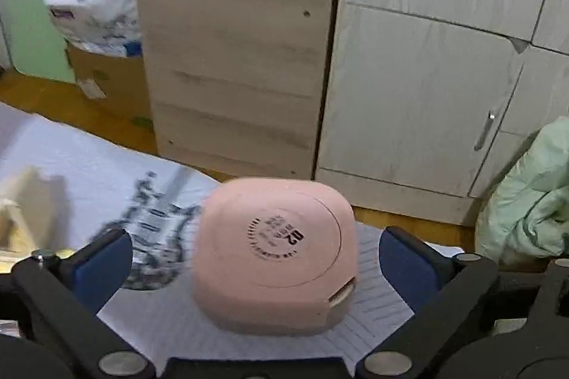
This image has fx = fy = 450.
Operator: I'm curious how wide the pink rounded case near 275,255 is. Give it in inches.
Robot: approximately 2.7 in
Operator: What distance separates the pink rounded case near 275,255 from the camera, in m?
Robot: approximately 0.177 m
